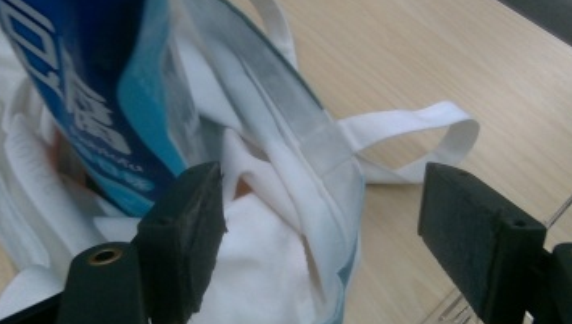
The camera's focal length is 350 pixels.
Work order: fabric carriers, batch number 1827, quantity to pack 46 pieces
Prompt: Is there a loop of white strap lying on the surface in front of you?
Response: Yes, there is.

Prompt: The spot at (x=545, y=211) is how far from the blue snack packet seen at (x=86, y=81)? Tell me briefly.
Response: Around 0.322 m, point to point.

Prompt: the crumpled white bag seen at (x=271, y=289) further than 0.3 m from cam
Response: No.

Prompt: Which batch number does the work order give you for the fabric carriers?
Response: The work order gives batch number 1827.

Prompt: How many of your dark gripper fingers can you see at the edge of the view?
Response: Two dark gripper fingers are visible.

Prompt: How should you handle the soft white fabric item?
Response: Pinch a fold of the fabric firmly and lift slowly so that anything resting in it doesn't spill out.

